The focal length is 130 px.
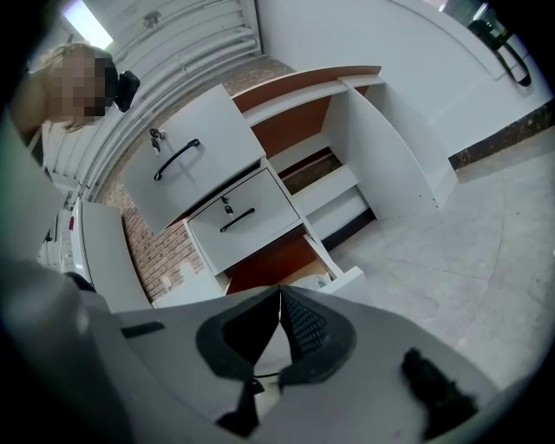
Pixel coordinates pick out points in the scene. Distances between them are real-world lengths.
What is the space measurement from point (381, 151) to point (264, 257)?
0.682m

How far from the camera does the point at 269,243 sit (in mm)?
353

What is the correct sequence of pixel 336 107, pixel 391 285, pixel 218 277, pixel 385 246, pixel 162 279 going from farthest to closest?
1. pixel 162 279
2. pixel 336 107
3. pixel 385 246
4. pixel 218 277
5. pixel 391 285

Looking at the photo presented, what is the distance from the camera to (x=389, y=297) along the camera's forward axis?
23.5 centimetres

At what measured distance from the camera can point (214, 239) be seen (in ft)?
1.178

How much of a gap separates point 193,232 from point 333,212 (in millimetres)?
814

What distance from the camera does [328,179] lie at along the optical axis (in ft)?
2.519

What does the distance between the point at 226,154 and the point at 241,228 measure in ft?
0.662

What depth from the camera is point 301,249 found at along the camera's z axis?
0.407 meters

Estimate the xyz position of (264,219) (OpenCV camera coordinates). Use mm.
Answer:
(-42, -5, 355)

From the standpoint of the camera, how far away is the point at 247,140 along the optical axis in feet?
0.689

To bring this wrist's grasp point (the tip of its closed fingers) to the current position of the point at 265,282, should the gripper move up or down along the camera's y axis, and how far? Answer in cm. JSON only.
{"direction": "down", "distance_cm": 15.4}

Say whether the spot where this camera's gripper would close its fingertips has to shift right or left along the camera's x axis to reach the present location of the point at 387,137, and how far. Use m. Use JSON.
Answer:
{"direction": "right", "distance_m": 0.457}

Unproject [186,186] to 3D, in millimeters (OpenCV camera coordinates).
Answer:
(-180, -69, 215)

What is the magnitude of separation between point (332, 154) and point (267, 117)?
2.407 feet

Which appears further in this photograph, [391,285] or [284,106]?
[284,106]

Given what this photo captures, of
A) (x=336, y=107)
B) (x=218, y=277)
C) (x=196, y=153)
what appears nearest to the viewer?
(x=196, y=153)

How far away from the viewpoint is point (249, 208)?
35.9cm

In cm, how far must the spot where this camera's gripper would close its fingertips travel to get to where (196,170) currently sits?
23.4

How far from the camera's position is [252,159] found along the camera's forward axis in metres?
0.222

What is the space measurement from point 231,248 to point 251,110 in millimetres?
495

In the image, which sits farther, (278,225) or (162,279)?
(162,279)

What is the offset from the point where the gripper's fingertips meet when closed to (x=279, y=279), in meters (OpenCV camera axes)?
(0.007, 0.145, 0.317)

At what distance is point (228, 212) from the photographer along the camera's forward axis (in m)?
0.334

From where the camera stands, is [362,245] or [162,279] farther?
[162,279]

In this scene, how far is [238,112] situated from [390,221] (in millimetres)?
849

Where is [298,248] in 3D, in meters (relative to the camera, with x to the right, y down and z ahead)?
(0.061, 0.085, 0.406)
